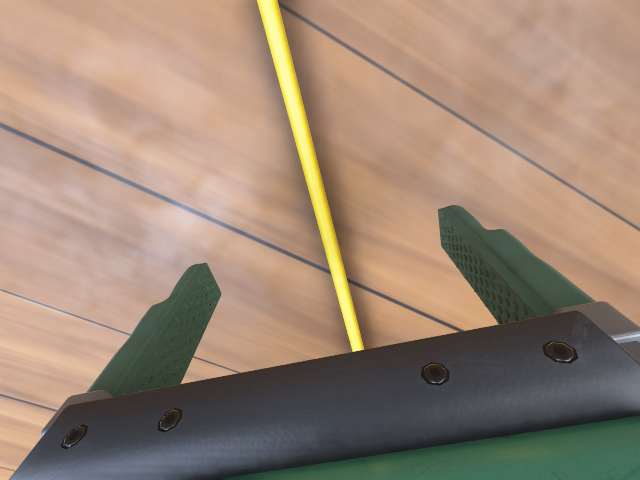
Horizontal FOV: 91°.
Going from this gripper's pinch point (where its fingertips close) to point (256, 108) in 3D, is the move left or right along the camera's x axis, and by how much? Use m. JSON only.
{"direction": "left", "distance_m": 0.035}

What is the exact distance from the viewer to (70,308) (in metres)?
0.230

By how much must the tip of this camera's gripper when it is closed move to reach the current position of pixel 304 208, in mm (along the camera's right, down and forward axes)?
(-11, -26, 43)

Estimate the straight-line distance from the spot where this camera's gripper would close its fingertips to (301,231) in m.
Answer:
0.053

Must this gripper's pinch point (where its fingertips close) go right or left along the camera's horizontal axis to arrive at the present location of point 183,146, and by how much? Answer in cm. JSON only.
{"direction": "left", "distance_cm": 7.8}

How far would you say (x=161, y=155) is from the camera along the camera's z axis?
0.180 meters

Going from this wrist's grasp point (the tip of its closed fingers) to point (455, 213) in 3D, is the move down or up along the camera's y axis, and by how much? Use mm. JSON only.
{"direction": "up", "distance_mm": 18}

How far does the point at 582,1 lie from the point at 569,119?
54mm

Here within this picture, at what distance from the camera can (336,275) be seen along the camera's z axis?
0.643 feet

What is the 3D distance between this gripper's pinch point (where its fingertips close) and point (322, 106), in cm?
8.0

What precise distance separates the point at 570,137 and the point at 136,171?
0.813 feet

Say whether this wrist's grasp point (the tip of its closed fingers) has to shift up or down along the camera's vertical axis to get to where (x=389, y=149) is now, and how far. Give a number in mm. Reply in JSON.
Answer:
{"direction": "up", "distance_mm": 58}

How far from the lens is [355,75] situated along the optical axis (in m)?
0.162

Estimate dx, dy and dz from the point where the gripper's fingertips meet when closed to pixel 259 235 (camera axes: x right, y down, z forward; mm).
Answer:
(-40, -10, 51)

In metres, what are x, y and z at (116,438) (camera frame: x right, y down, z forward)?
(-0.039, 0.038, 0.060)

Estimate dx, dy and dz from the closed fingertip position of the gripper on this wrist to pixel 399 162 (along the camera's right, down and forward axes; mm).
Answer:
(45, -51, 30)

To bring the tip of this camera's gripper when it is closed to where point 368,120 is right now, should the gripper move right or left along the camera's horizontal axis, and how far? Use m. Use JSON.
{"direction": "right", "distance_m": 0.025}

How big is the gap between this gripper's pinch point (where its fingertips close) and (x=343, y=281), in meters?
0.052

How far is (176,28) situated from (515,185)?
20.2 cm

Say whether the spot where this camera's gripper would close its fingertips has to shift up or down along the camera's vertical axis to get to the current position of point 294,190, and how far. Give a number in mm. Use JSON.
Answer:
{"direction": "up", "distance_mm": 36}
